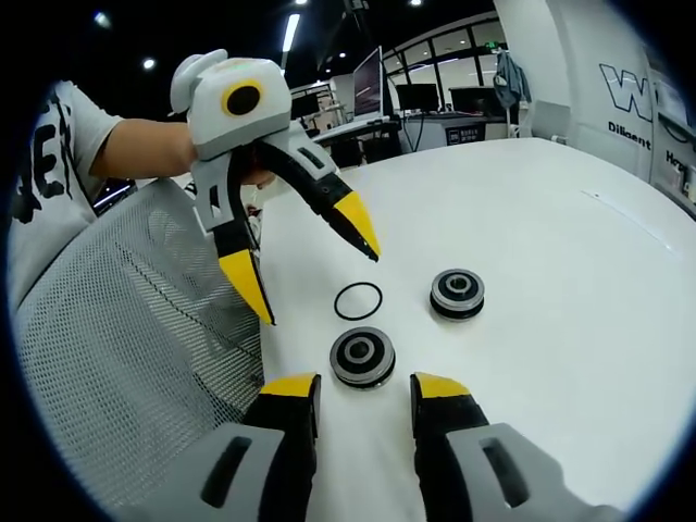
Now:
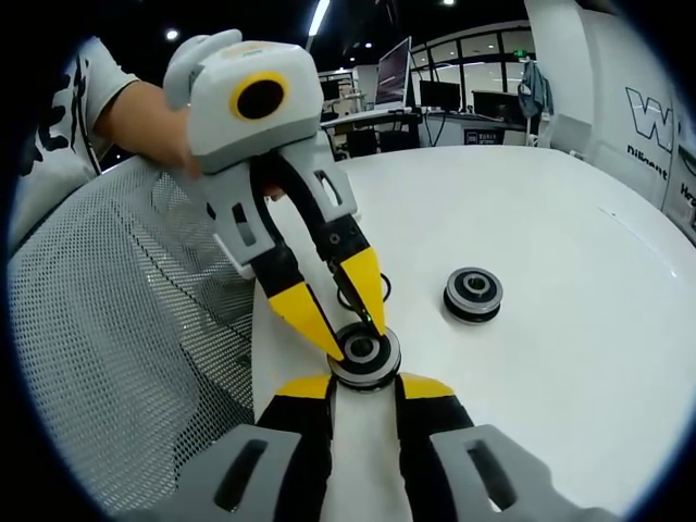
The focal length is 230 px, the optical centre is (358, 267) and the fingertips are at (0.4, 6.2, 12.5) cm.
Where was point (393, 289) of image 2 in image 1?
[384, 298]
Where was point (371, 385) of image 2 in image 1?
[369, 383]
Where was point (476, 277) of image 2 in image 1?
[458, 278]
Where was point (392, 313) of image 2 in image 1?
[384, 318]
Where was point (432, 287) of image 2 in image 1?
[418, 291]
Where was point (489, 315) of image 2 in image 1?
[474, 311]
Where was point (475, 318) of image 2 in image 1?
[461, 315]
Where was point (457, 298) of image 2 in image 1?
[441, 299]
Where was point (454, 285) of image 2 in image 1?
[438, 287]
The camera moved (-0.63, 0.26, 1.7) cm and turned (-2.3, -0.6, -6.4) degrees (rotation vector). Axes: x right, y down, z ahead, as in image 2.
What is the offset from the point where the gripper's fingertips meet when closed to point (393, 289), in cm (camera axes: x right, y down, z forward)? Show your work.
In image 1: (384, 298)
Lens distortion: small
Corrected for the turn = (384, 298) rotated by (2.3, 0.6, 6.4) degrees = (383, 292)
Disparity in x = 383 − 393 = -10 px
Pixels from centre = 383 − 358 = 25 px
Depth = (focal length × move right − pixels from centre × move ahead) / disparity = (230 × (-0.63) − 25 × 1.7) / (-10) = (-144.9 − 42.5) / (-10) = -187.4 / (-10) = 18.7 cm
Right of the camera = (x − centre x) × depth / focal length = (393 − 358) × 18.7 / 230 = 2.8 cm
Down from the camera = (y − centre y) × depth / focal length = (289 − 267) × 18.7 / 230 = 1.8 cm
From the fingertips = (right, down, depth) − fingertips = (2.8, 1.8, 18.7) − (0.4, 6.2, 12.5) = (2.4, -4.4, 6.2) cm
Would the fingertips close on that exact spot? no
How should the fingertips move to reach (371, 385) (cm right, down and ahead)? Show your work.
In image 1: (369, 383)
Lens distortion: too large to triangulate
Depth by eye ≈ 11.3 cm
Right of the camera ≈ 0.7 cm
Down from the camera ≈ 6.4 cm
From the fingertips = (right, down, depth) − fingertips = (0.7, 6.4, 11.3) − (0.4, 6.2, 12.5) = (0.3, 0.2, -1.2) cm
Would the fingertips close on that exact spot? yes
